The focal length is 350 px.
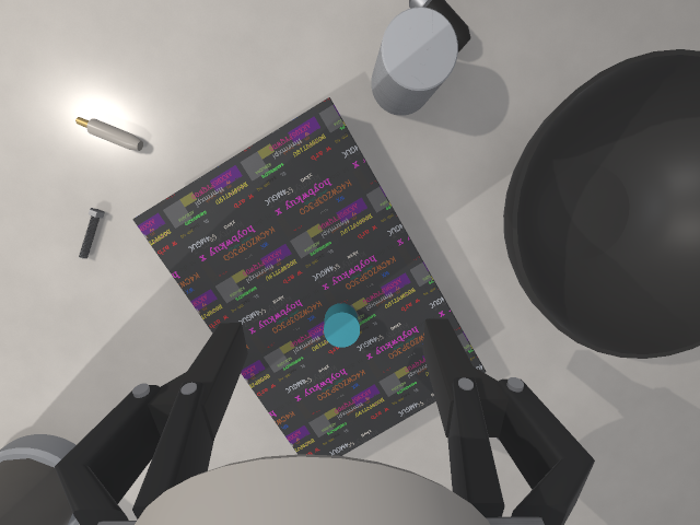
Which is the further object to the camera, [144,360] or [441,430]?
[441,430]

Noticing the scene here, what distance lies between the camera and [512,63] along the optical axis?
269mm

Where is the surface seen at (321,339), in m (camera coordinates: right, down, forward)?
(-0.021, 0.057, 0.257)

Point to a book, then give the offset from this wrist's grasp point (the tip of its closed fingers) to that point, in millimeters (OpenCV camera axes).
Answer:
[299, 263], offset (-29, -31, 102)

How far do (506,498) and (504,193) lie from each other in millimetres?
280

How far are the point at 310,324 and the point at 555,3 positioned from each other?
303 millimetres

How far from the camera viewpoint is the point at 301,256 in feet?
0.810

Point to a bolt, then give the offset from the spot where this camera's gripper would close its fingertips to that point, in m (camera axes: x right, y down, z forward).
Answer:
[91, 232], offset (-0.190, -0.054, 0.120)

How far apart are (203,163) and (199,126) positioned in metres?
0.027

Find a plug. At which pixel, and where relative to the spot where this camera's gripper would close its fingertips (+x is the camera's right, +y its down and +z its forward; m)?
(111, 133), offset (-0.165, -0.124, 0.106)

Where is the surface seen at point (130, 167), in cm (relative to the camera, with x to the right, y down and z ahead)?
(-16.7, -7.2, 26.7)

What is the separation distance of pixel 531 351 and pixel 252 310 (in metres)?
0.239

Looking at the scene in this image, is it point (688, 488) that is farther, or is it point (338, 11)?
point (688, 488)

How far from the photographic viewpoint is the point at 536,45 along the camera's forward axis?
0.268m

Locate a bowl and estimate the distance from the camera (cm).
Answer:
(615, 209), 28.6 cm

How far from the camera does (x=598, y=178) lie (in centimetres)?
28.1

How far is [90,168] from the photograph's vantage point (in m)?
0.265

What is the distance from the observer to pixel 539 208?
0.282 m

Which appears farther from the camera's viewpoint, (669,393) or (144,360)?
(669,393)

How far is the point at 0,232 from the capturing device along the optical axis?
26.9 cm

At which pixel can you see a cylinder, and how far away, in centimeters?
[341,325], 23.1 centimeters

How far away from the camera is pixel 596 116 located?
25.3 centimetres
